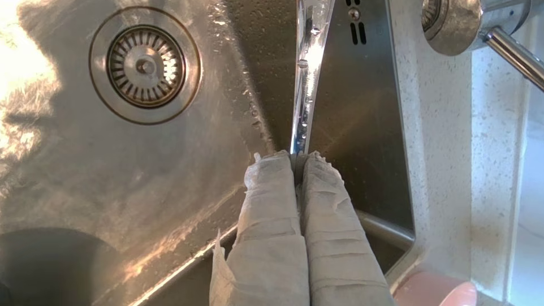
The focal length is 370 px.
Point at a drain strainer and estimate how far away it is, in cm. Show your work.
Pixel: (143, 50)
Opposite edges: (145, 7), (145, 123)
Apparent size = 123 - 7 = 116 px
Physical size ~ 11.5 cm
Depth = focal length * physical size / apparent size = 370 * 11.5 / 116 = 36.7 cm
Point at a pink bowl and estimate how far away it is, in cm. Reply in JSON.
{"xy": [435, 297], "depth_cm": 35.7}
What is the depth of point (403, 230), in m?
0.414
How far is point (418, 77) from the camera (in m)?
0.334
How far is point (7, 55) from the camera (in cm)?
30.8
